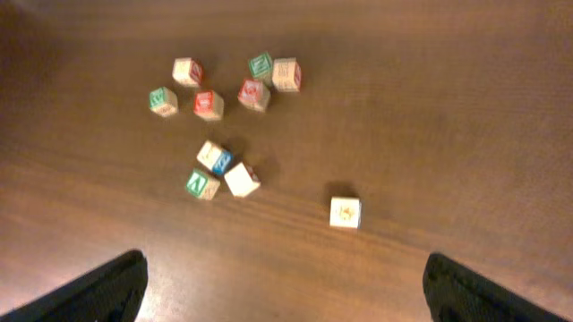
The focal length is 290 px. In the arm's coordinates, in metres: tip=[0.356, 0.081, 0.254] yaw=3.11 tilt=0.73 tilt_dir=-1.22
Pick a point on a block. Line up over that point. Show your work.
Block: pixel (345, 207)
Spot straight below the gripper: (356, 240)
Error right in the image ≈ -0.008 m
Error up in the image ≈ 0.038 m
Image right, in the arm's axes = (cos(yaw), sin(yaw)) = (cos(3.11), sin(3.11)) = (-1.000, 0.032)
Image up, in the arm's axes = (-sin(yaw), cos(yaw)) = (-0.032, -1.000)
Move = error right × image right + error up × image up = -0.008 × (-1.000, 0.032) + 0.038 × (-0.032, -1.000) = (0.007, -0.038) m
New position = tip + move = (0.356, 0.081) + (0.007, -0.038) = (0.363, 0.043) m
Length of the move = √(0.007² + (-0.038)²) = 0.039 m
Lined up already (within 0.02 m)? 0.039 ≥ 0.02, so no
